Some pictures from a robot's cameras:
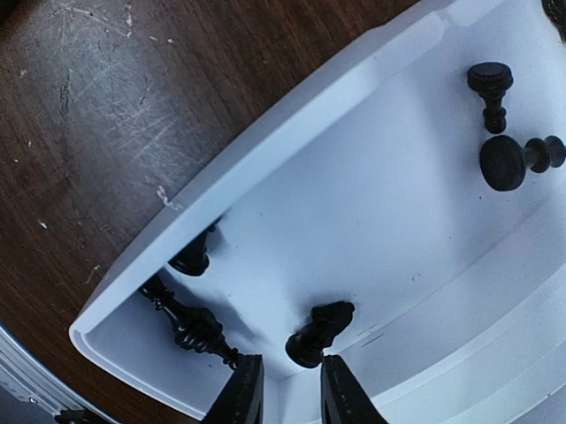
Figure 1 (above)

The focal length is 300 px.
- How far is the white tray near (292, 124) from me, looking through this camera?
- The z-distance from the camera to the white tray near (292, 124) is 5 cm.
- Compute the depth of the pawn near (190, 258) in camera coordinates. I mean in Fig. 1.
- The pawn near (190, 258) sits 9 cm from the camera.
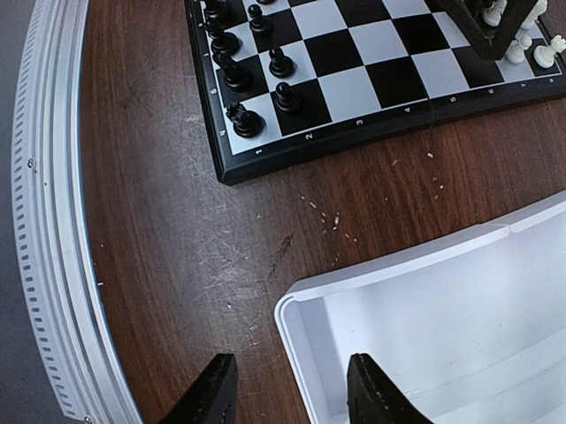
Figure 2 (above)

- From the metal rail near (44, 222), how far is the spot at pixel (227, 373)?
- The real-world distance between the metal rail near (44, 222) and the spot at pixel (227, 373) is approximately 26 cm.
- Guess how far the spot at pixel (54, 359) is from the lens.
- The spot at pixel (54, 359) is at a depth of 22 cm.
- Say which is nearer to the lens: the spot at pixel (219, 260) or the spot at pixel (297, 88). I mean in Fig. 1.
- For the spot at pixel (219, 260) versus the spot at pixel (297, 88), closer to the camera is the spot at pixel (297, 88).
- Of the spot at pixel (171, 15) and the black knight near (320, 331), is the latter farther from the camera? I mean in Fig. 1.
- Yes.
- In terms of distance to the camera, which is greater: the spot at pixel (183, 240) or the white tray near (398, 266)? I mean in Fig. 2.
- Comparing the white tray near (398, 266) and the spot at pixel (183, 240), the more distant object is the spot at pixel (183, 240).
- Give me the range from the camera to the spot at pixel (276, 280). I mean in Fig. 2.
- From the lens, the spot at pixel (276, 280) is about 19 cm away.
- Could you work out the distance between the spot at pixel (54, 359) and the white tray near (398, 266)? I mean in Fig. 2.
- The distance of the spot at pixel (54, 359) from the white tray near (398, 266) is about 34 cm.
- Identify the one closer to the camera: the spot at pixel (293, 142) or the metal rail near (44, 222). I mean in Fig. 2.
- In the depth comparison of the spot at pixel (293, 142) and the metal rail near (44, 222), the closer one is the spot at pixel (293, 142).
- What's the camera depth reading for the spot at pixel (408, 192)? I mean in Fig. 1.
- The camera is separated from the spot at pixel (408, 192) by 10 cm.
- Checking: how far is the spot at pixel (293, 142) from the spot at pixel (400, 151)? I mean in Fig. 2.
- The straight-line distance between the spot at pixel (293, 142) and the spot at pixel (400, 151) is 7 cm.
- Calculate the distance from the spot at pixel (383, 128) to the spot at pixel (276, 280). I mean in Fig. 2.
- The real-world distance between the spot at pixel (383, 128) and the spot at pixel (276, 280) is approximately 12 cm.
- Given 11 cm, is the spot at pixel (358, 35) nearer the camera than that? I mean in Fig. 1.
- Yes.
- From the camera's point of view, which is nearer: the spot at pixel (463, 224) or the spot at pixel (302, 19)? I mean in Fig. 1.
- Checking the spot at pixel (463, 224) against the spot at pixel (302, 19), the one with less depth is the spot at pixel (302, 19).
